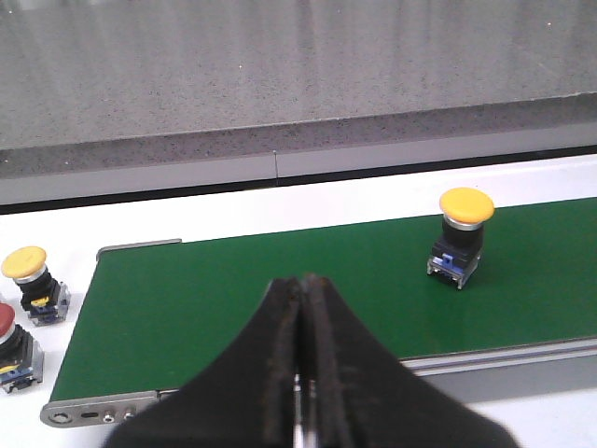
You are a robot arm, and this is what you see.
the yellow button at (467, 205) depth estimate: 33.1 cm.
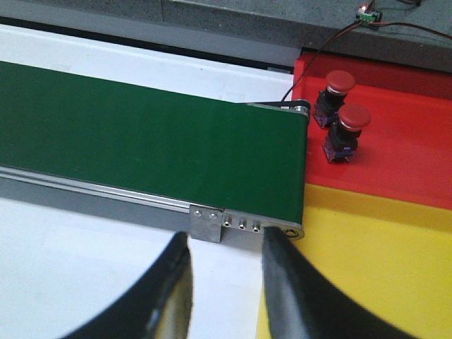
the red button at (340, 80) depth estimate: 45.3 cm.
